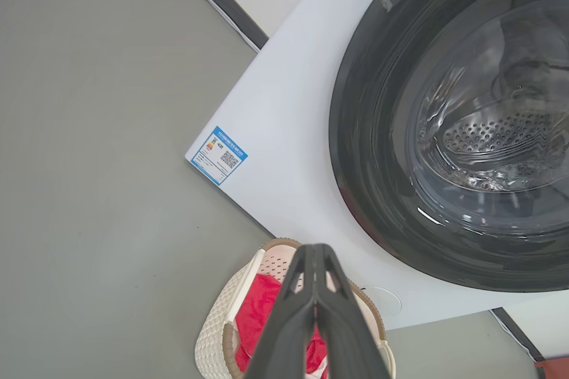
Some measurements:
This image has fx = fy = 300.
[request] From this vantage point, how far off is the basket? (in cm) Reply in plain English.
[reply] The camera sees the basket at a depth of 38.0 centimeters.
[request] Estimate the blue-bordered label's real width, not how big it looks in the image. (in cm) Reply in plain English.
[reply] The blue-bordered label measures 7.1 centimeters across.
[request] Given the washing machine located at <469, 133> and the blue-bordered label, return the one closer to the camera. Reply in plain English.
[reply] Of the washing machine located at <469, 133> and the blue-bordered label, the lower depth value goes to the washing machine.
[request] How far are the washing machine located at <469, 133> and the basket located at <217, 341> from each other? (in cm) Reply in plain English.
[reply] Taking depth into account, the washing machine located at <469, 133> and the basket located at <217, 341> are 43.9 centimeters apart.
